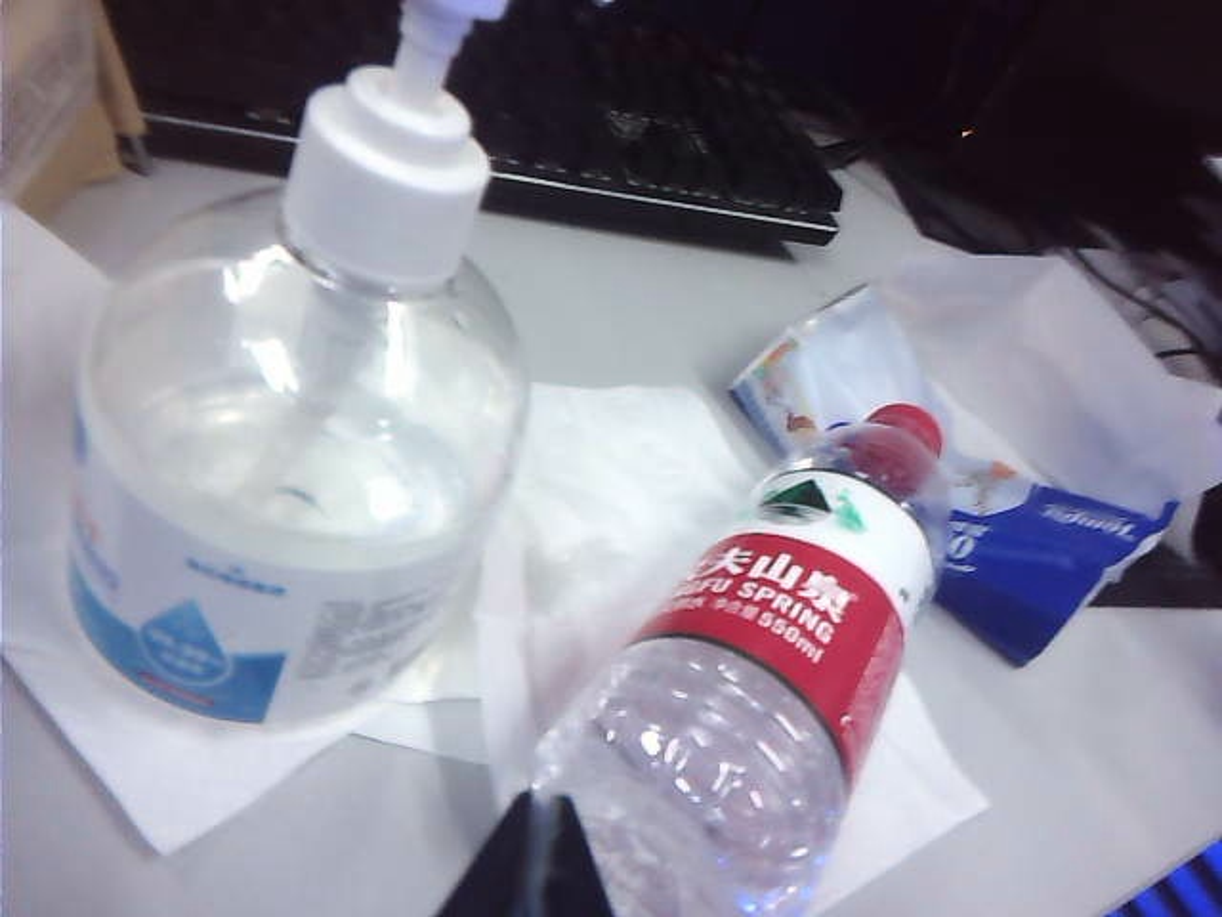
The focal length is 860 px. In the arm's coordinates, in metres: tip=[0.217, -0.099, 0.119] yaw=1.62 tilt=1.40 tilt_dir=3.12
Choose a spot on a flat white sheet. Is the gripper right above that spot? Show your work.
Flat white sheet: pixel (631, 476)
Going straight down, the gripper lands: below the image
Offset right in the image ≈ 0.049 m
Offset up in the image ≈ 0.187 m
Image right, in the arm's axes = (cos(yaw), sin(yaw)) = (cos(1.62), sin(1.62)) = (-0.049, 0.999)
Image up, in the arm's axes = (-sin(yaw), cos(yaw)) = (-0.999, -0.049)
Move = offset right × image right + offset up × image up = 0.049 × (-0.049, 0.999) + 0.187 × (-0.999, -0.049) = (-0.189, 0.040) m
New position = tip + move = (0.217, -0.099) + (-0.189, 0.040) = (0.028, -0.059) m
Distance to move = √((-0.189)² + 0.040²) = 0.193 m
Lined up (within 0.02 m)? 0.193 ≥ 0.02, so no
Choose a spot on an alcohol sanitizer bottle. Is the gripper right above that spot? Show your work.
Alcohol sanitizer bottle: pixel (285, 497)
Going straight down, the gripper lands: below the image
Offset right in the image ≈ -0.043 m
Offset up in the image ≈ 0.060 m
Image right, in the arm's axes = (cos(yaw), sin(yaw)) = (cos(1.62), sin(1.62)) = (-0.049, 0.999)
Image up, in the arm's axes = (-sin(yaw), cos(yaw)) = (-0.999, -0.049)
Move = offset right × image right + offset up × image up = -0.043 × (-0.049, 0.999) + 0.060 × (-0.999, -0.049) = (-0.058, -0.046) m
New position = tip + move = (0.217, -0.099) + (-0.058, -0.046) = (0.159, -0.145) m
Distance to move = √((-0.058)² + (-0.046)²) = 0.074 m
Lined up (within 0.02 m)? 0.074 ≥ 0.02, so no
